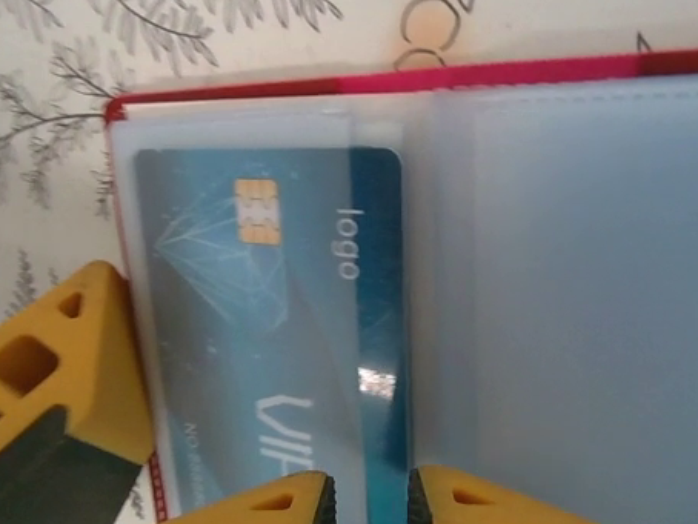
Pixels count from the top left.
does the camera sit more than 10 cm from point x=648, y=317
No.
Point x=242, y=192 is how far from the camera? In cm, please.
10.3 cm.
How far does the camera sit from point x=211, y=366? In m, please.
0.117 m.
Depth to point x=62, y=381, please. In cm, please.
10.5 cm.
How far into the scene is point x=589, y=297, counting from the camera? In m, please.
0.082 m.
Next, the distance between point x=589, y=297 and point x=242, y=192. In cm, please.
5.8 cm.
